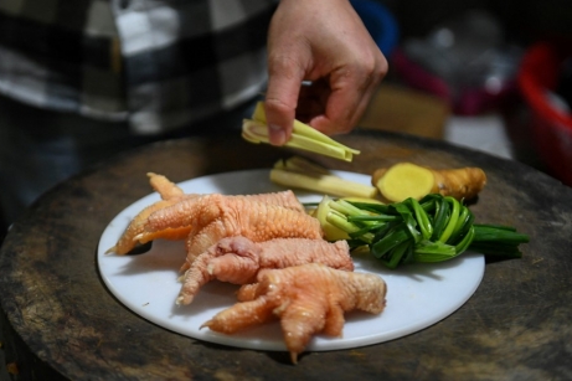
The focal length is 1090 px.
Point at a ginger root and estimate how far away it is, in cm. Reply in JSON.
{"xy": [427, 181], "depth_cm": 84.3}
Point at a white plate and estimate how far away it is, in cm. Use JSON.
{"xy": [361, 330], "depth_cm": 71.7}
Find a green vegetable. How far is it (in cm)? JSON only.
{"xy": [417, 228], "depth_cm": 76.7}
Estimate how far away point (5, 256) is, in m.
0.792
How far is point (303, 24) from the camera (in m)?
0.840
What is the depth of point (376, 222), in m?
0.781
